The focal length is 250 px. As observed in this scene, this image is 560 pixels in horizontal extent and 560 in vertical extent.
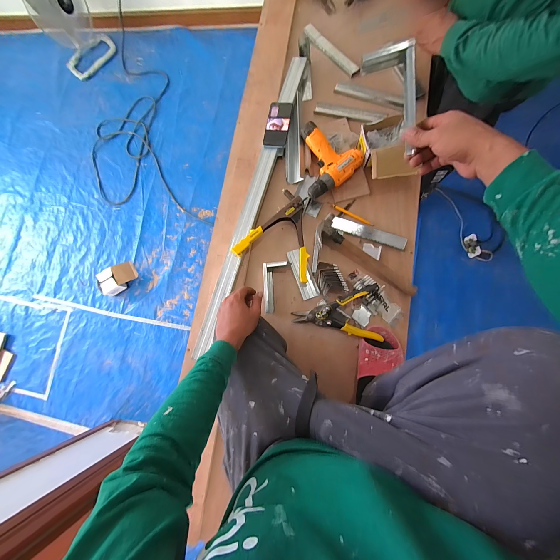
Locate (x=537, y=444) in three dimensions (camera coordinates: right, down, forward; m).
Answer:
(0.204, 0.130, 0.196)

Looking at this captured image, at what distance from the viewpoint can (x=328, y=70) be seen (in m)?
0.835

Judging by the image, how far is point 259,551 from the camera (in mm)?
202

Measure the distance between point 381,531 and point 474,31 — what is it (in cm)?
90.4

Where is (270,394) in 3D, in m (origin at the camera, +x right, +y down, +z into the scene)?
(-0.017, 0.208, 0.449)

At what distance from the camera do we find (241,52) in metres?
1.809

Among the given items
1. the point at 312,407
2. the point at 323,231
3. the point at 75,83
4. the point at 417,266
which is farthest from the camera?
the point at 75,83

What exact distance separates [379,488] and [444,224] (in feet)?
4.931

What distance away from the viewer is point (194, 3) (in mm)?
1874

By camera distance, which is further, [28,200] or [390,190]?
[28,200]

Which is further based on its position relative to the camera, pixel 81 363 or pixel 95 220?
pixel 95 220

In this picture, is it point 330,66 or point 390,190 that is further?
point 330,66

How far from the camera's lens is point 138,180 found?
168.7cm

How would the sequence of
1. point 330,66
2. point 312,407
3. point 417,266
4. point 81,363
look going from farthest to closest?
point 81,363, point 417,266, point 330,66, point 312,407

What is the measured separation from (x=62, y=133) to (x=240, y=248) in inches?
81.45

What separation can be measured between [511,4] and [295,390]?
0.880 metres

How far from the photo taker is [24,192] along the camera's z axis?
1758 millimetres

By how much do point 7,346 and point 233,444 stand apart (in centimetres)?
197.1

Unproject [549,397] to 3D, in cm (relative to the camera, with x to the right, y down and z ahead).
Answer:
(21.1, 9.3, 19.5)

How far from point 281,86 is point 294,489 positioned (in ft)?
3.420

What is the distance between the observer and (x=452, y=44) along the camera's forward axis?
58.5cm

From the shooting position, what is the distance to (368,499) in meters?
0.258

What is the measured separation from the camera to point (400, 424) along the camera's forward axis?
1.002 ft
